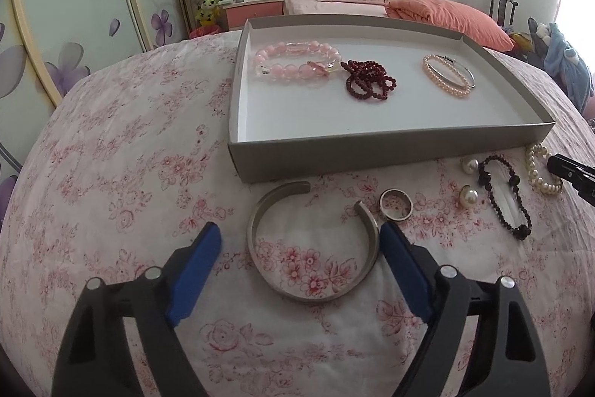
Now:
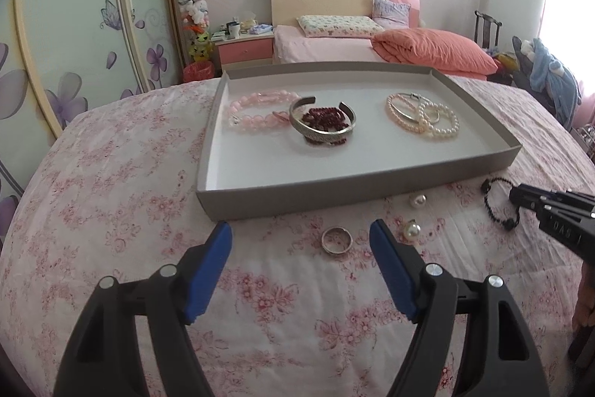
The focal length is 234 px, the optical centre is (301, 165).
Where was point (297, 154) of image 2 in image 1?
[340, 107]
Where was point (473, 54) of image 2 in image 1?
[490, 29]
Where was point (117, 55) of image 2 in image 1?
[120, 22]
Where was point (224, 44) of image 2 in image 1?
[232, 8]
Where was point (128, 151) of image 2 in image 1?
[136, 109]
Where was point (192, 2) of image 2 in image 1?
out of view
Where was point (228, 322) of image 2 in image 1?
[271, 311]
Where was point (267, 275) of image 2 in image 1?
[318, 248]
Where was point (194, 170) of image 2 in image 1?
[217, 123]
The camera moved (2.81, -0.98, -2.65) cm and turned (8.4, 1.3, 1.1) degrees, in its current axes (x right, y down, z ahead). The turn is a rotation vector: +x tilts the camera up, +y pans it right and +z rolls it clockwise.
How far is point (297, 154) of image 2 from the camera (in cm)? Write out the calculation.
Match in image 1: (340, 107)
Lens distortion: small
With the camera's turn undone = (340, 107) rotated by (-8.4, -1.3, -1.1) degrees = (333, 142)
Shift in x = 333 - 297 = 36 px
Pixels from centre = 333 - 301 = 32 px
Depth = (focal length * move right - pixels from centre * move ahead) / shift = (234 * 2.81 - 32 * (-2.65)) / 36 = (657.54 - (-84.8)) / 36 = 742.34 / 36 = 20.6 cm
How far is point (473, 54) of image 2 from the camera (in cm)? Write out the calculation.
Match in image 1: (490, 29)
Lens distortion: too large to triangulate
Depth by eye ≈ 95.4 cm
